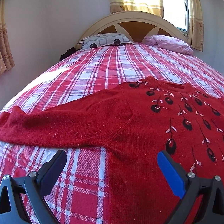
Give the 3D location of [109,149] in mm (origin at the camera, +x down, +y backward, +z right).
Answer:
(54, -155, -4)

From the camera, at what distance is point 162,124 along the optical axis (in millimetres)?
184

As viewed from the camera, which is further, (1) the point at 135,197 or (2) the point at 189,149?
(2) the point at 189,149

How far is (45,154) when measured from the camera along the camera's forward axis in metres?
0.15

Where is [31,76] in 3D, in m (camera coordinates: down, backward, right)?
(-0.524, -1.194, -1.131)

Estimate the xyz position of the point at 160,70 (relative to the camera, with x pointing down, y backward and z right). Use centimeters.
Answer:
(-17.7, -40.6, 20.5)

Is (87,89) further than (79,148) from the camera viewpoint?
Yes

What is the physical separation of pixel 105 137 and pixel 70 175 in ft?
0.27

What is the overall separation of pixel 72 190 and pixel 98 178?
0.134ft

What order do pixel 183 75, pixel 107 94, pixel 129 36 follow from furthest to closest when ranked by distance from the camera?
pixel 129 36, pixel 183 75, pixel 107 94

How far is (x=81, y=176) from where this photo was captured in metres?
0.13

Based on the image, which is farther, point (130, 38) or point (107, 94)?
point (130, 38)

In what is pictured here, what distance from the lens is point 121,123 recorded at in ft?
0.63

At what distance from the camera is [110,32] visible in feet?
4.34

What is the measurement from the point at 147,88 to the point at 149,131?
5.79 inches

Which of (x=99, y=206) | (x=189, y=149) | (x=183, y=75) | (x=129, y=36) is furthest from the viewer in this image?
(x=129, y=36)

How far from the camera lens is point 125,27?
124.4cm

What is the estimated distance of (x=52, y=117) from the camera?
0.20 metres

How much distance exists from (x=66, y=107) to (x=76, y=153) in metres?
0.13

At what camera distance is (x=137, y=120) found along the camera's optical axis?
0.20 metres

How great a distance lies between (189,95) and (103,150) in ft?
0.87

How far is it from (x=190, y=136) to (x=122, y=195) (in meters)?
0.15

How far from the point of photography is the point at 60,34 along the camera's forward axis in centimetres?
135.4
